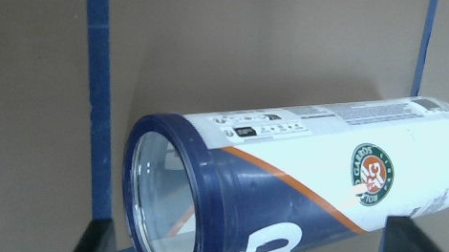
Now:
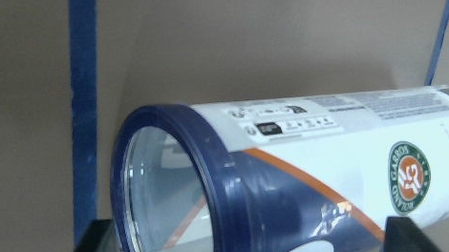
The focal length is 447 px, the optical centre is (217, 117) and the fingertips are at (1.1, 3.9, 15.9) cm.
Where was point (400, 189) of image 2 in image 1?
[363, 183]
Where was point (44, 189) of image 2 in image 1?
[68, 185]
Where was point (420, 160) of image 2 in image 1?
[383, 159]
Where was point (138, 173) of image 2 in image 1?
[145, 171]
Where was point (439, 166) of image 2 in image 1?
[404, 165]
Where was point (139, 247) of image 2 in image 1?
[144, 234]
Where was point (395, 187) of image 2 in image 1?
[358, 181]
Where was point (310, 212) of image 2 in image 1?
[279, 199]
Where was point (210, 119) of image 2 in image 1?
[196, 124]
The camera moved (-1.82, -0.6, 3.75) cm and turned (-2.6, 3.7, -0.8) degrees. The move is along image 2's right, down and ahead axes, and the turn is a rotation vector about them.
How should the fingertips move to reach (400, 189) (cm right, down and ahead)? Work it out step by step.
Match in image 1: (363, 183)
Lens distortion: small
Without the rotation = (363, 183) rotated by (2.6, -3.7, 0.8) degrees = (330, 163)
Shift in x = 330 - 400 = -70 px
Pixels from centre = 330 - 217 = 113 px
Depth = (focal length * move right - pixels from centre * move ahead) / shift = (447 * (-1.82) - 113 * 3.75) / (-70) = (-813.54 - 423.75) / (-70) = -1237.29 / (-70) = 17.7 cm
Right of the camera = (x - centre x) * depth / focal length = (400 - 217) * 17.7 / 447 = 7.2 cm
Down from the camera = (y - centre y) * depth / focal length = (189 - 117) * 17.7 / 447 = 2.9 cm
Offset = (right, down, depth) - fingertips = (7.2, 2.9, 17.7) - (1.1, 3.9, 15.9) = (6.1, -1.0, 1.8) cm
Would closing now pinch that exact spot? no
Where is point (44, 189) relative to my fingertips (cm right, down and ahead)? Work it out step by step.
Match in image 1: (68, 185)
Lens distortion: small
Without the rotation = (68, 185) rotated by (2.6, -3.7, 0.8) degrees = (35, 163)
Shift in y = 163 - 189 = -26 px
Pixels from centre = 163 - 117 = 46 px
Depth = (focal length * move down - pixels from centre * move ahead) / shift = (447 * (-0.6) - 46 * 3.75) / (-26) = (-268.2 - 172.5) / (-26) = -440.7 / (-26) = 16.9 cm
Right of the camera = (x - centre x) * depth / focal length = (44 - 217) * 16.9 / 447 = -6.5 cm
Down from the camera = (y - centre y) * depth / focal length = (189 - 117) * 16.9 / 447 = 2.7 cm
Offset = (right, down, depth) - fingertips = (-6.5, 2.7, 16.9) - (1.1, 3.9, 15.9) = (-7.6, -1.2, 1.0) cm
Would closing now pinch that exact spot? no
